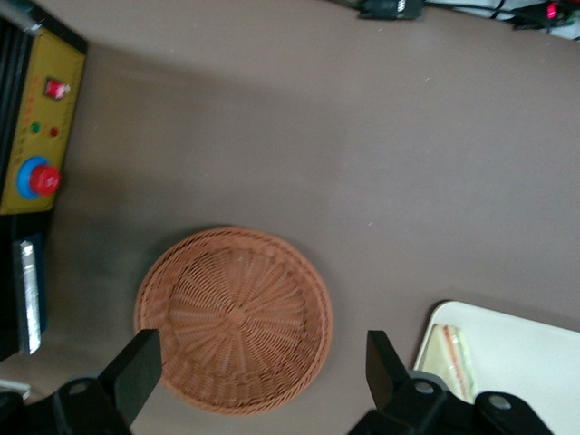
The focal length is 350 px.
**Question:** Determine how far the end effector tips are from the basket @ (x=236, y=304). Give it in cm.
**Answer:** 40.7 centimetres.

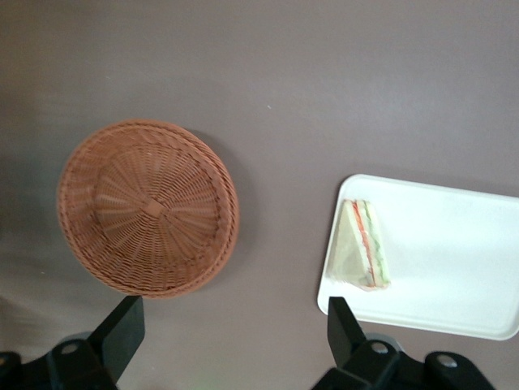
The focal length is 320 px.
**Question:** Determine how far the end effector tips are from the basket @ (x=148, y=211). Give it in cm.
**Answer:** 41.7 centimetres.

